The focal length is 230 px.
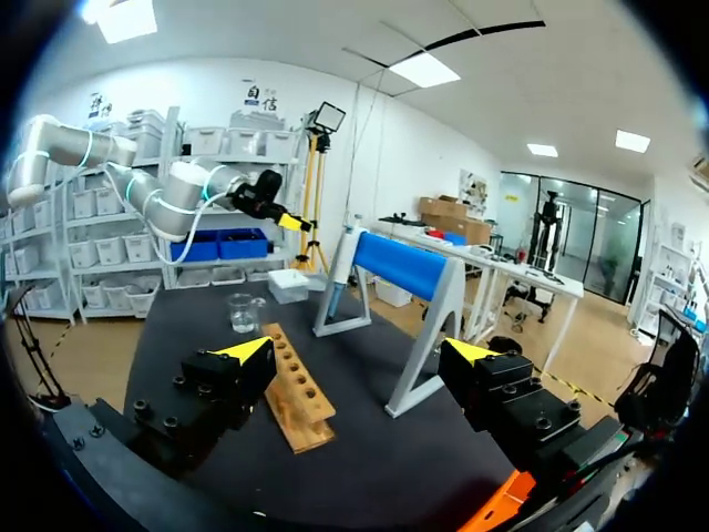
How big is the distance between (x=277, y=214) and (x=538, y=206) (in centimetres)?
598.2

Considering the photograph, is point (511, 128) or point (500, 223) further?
point (500, 223)

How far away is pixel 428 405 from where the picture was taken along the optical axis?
0.355 metres

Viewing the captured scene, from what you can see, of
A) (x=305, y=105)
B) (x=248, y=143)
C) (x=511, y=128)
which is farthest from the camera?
(x=511, y=128)

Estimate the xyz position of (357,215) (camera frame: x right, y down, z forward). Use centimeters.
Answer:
(-0.4, -8.9, 47.4)

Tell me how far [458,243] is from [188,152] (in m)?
2.636

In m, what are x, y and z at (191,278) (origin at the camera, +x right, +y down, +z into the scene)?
(-1.532, 0.182, 1.726)

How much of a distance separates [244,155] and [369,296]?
6.354 ft

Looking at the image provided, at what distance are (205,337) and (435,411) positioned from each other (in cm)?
53.7

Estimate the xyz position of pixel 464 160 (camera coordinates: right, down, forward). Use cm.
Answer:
(207.4, -193.9, 397.5)

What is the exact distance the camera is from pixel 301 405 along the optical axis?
10.06 inches

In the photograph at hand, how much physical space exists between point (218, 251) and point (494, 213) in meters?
5.857

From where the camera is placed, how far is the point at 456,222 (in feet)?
10.271

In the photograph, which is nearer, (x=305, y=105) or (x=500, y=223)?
(x=305, y=105)

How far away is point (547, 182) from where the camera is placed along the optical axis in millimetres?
3977

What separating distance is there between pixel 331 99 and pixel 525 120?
2.769 m

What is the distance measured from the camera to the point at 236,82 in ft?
5.475

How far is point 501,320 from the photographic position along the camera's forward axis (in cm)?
222.3

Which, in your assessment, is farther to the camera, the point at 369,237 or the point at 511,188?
the point at 511,188

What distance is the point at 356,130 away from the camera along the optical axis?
2.611 meters

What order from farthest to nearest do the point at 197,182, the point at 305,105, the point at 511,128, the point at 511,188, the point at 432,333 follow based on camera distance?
the point at 511,188 → the point at 511,128 → the point at 305,105 → the point at 197,182 → the point at 432,333

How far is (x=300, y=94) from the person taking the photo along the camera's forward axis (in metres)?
2.100

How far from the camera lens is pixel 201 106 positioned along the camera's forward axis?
156.3 centimetres
